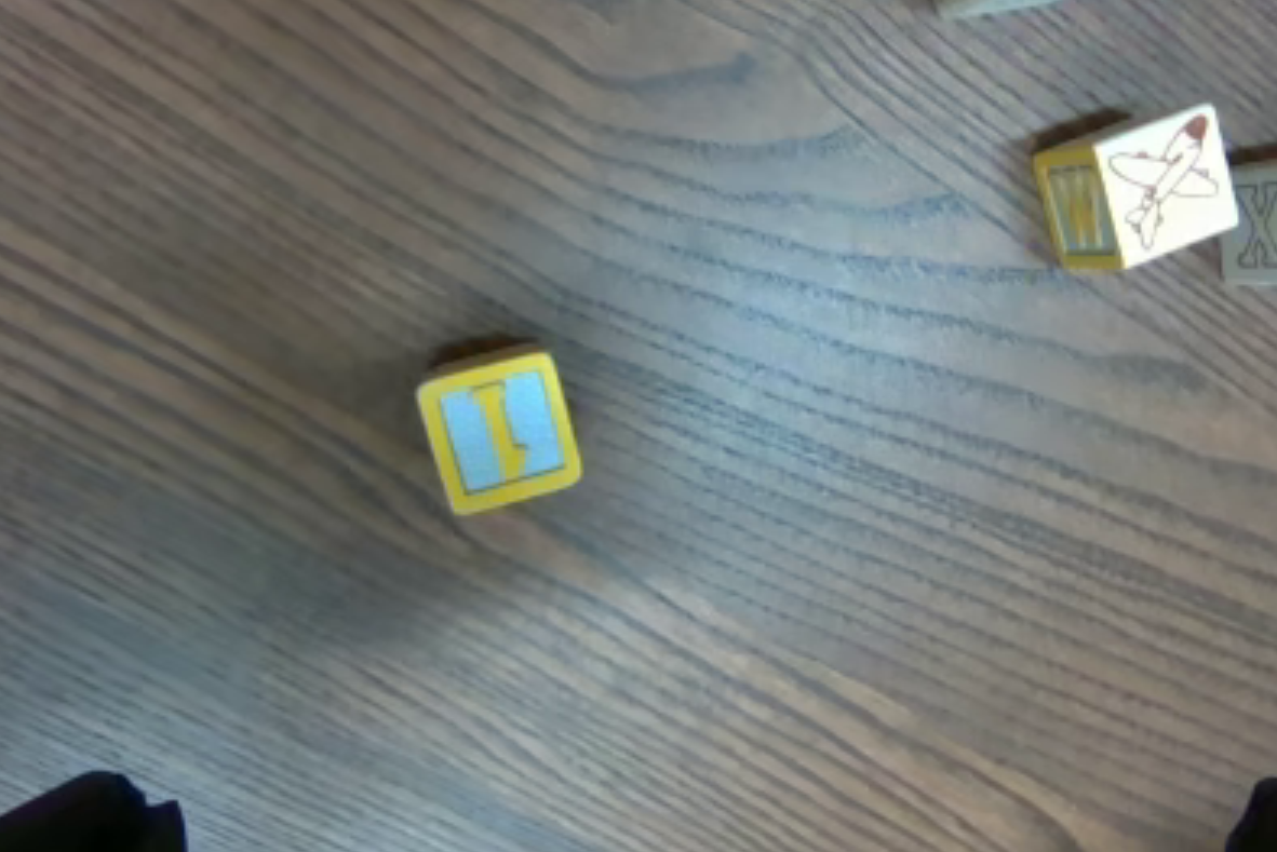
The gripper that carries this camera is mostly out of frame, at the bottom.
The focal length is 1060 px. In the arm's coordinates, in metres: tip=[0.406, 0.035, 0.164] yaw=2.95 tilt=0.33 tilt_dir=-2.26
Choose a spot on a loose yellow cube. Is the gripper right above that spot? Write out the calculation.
Loose yellow cube: pixel (503, 429)
Going straight down, the gripper lands at: (551, 489)
Offset right in the image: about -0.012 m
Offset up in the image: about 0.019 m
Image right, in the arm's axes = (cos(yaw), sin(yaw)) = (cos(2.95), sin(2.95)) = (-0.982, 0.190)
Image up, in the arm's axes = (-sin(yaw), cos(yaw)) = (-0.190, -0.982)
Move = offset right * image right + offset up * image up = -0.012 * (-0.982, 0.190) + 0.019 * (-0.190, -0.982) = (0.008, -0.021) m
New position = tip + move = (0.406, 0.035) + (0.008, -0.021) = (0.414, 0.014) m
Distance to move = sqrt(0.008^2 + (-0.021)^2) = 0.022 m
Lined up (within 0.02 m)? 0.022 >= 0.02, so no
